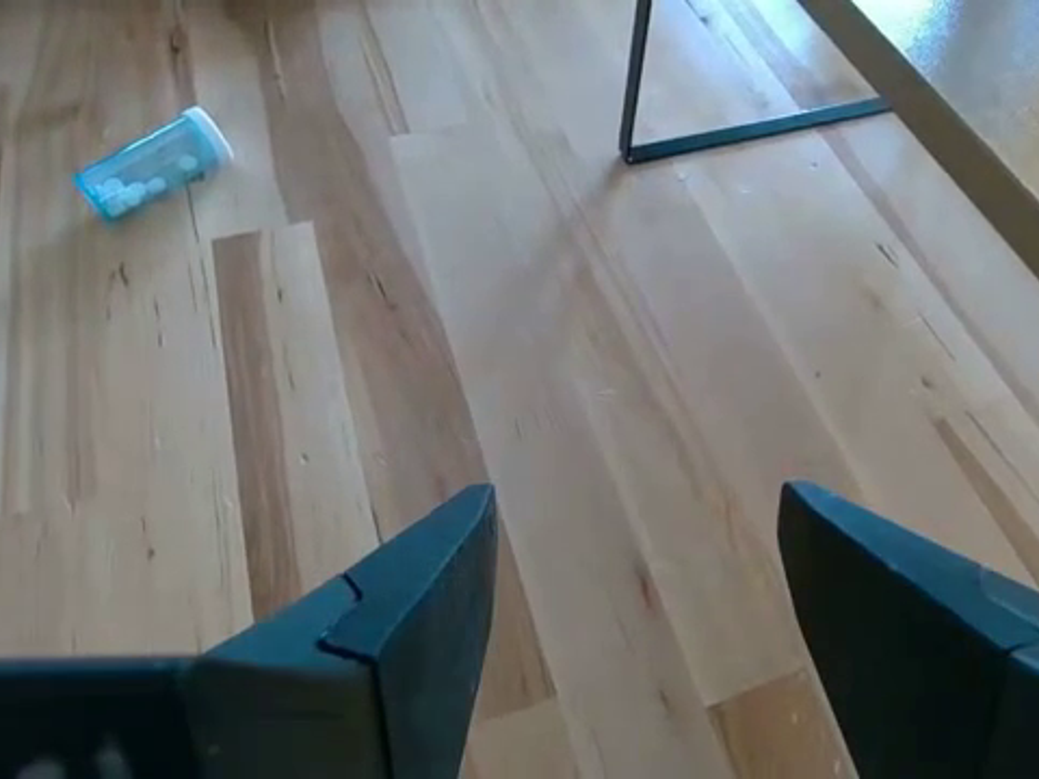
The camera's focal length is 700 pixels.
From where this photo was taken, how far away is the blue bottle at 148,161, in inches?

The camera is 12 in from the blue bottle at 148,161.

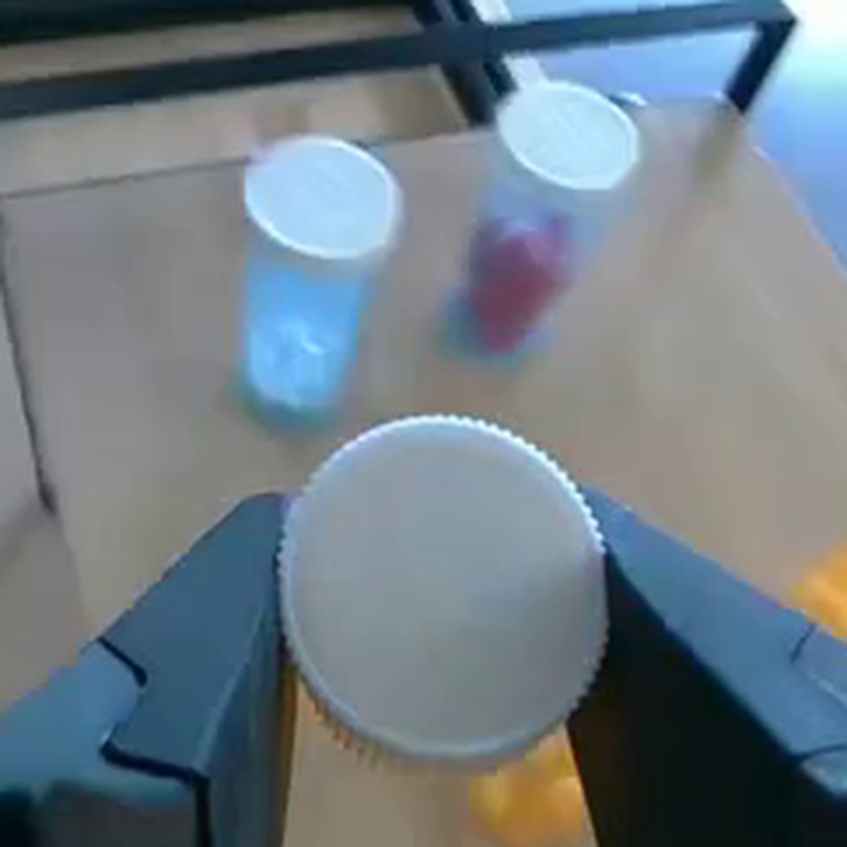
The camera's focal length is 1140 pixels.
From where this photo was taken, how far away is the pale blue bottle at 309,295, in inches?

The camera is 8 in from the pale blue bottle at 309,295.

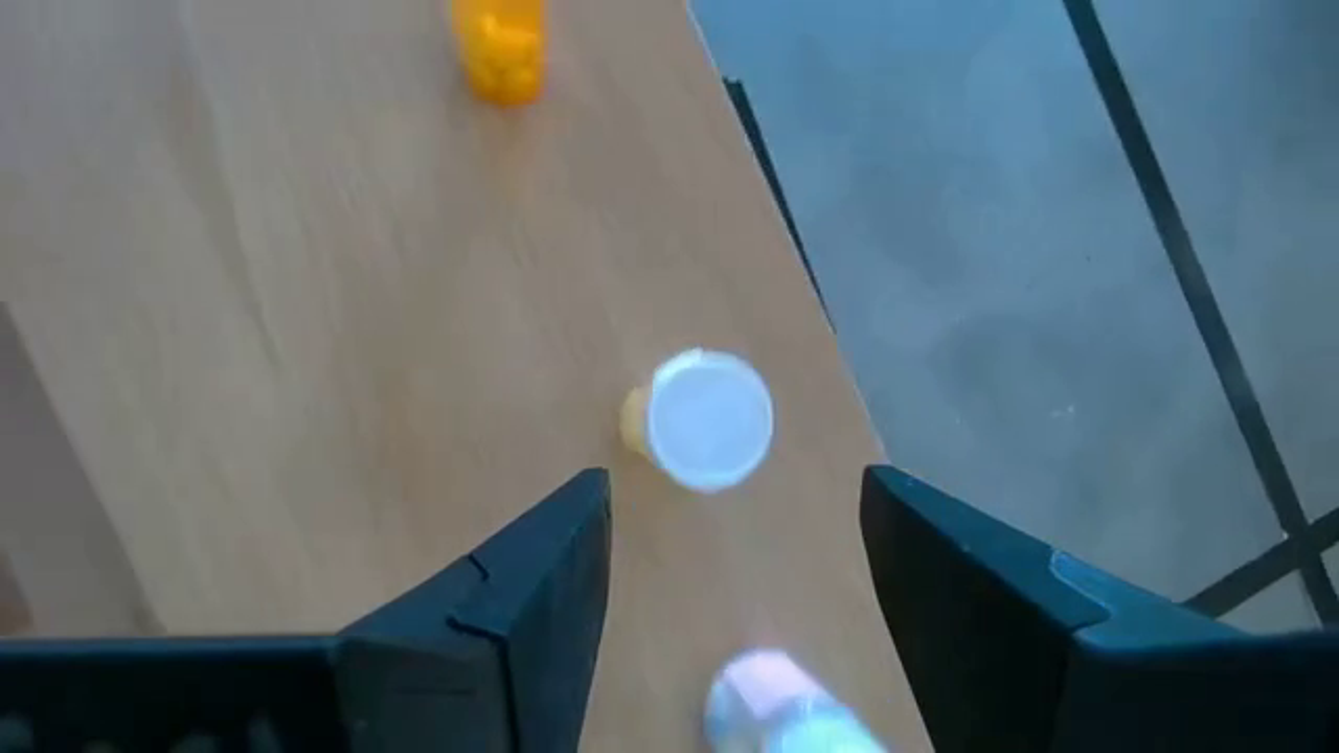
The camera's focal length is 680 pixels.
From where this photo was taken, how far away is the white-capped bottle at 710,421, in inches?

The camera is 5 in from the white-capped bottle at 710,421.

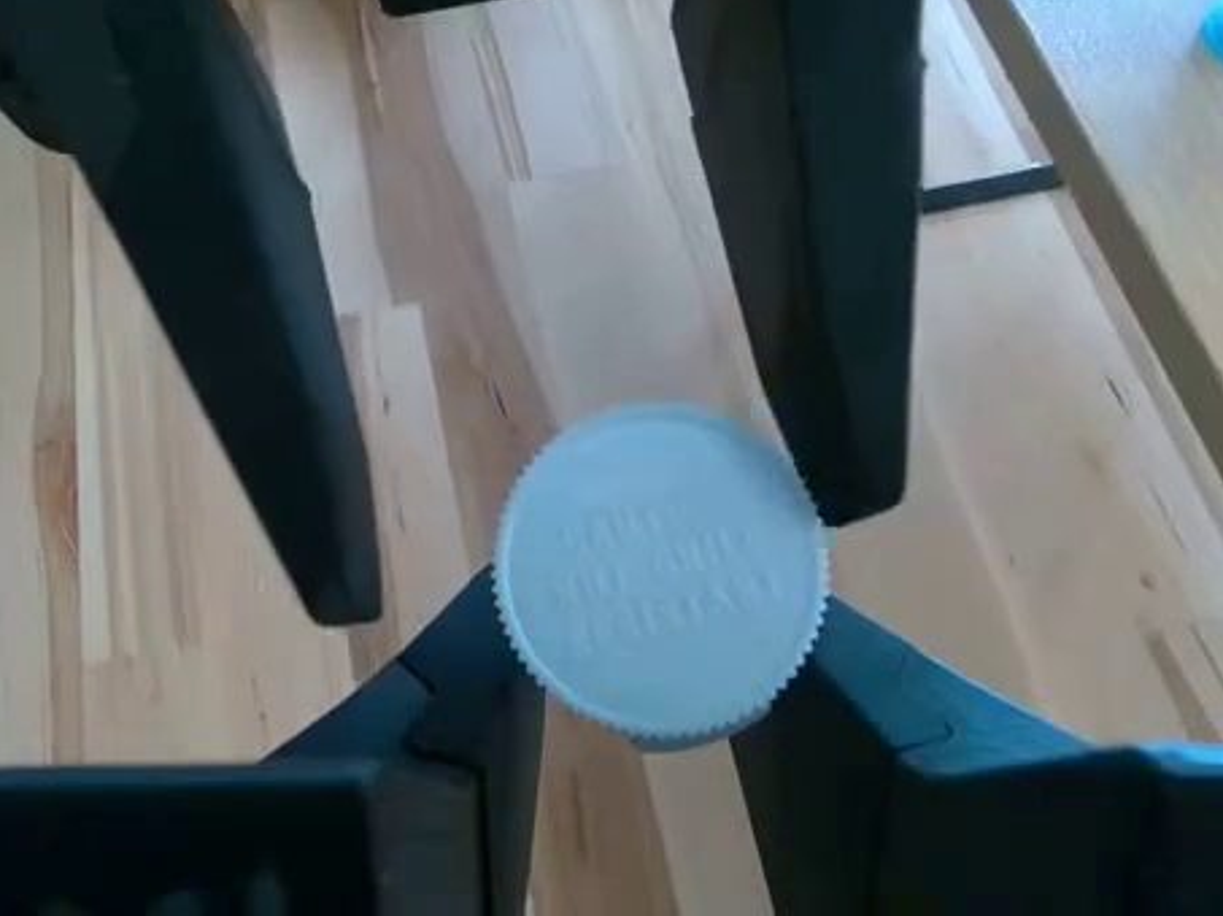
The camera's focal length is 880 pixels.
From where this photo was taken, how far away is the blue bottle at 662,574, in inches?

The camera is 3 in from the blue bottle at 662,574.

